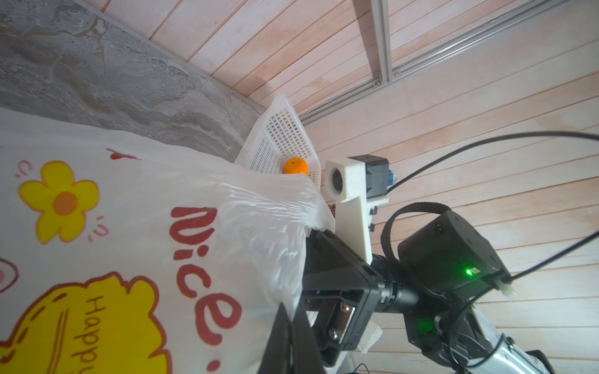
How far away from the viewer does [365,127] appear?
76.0 cm

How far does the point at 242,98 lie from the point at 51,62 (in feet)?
1.27

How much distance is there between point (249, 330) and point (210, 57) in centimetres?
52.2

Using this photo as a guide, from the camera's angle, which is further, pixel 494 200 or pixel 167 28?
pixel 494 200

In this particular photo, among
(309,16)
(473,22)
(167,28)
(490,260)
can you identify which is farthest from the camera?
(473,22)

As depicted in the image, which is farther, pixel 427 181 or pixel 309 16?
pixel 427 181

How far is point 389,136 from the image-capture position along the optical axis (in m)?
0.73

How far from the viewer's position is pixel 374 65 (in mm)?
659

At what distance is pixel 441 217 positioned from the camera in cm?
18.8

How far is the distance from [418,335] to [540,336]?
2.419 ft

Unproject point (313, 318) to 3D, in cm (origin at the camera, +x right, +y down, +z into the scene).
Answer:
(1.4, 8.4, 14.8)

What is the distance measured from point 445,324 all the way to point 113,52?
51.6 centimetres

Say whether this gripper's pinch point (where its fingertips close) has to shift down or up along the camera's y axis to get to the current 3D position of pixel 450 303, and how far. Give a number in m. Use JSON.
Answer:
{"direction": "down", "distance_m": 0.041}

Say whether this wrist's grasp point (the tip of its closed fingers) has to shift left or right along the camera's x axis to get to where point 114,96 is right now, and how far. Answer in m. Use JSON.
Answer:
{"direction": "left", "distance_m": 0.251}

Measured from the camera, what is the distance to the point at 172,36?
1.303 ft

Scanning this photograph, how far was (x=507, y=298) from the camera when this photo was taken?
61.3 centimetres

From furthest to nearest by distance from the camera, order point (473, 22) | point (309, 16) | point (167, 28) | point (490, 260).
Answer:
point (473, 22) > point (309, 16) > point (167, 28) > point (490, 260)

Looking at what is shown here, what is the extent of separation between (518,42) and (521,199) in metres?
0.41

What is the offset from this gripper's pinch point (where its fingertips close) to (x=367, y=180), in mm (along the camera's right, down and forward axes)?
(56, -58, 64)

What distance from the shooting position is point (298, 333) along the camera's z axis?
0.07 meters

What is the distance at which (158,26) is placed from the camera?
0.37 metres

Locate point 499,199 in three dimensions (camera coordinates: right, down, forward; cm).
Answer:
(60.3, 2.1, 61.4)

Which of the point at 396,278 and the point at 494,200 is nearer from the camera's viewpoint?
the point at 396,278

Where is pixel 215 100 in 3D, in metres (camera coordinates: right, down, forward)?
(-0.177, -0.193, 0.474)

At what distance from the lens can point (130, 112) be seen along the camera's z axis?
30.5 centimetres

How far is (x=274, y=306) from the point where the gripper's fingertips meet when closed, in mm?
20

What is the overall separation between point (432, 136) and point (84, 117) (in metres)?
0.82
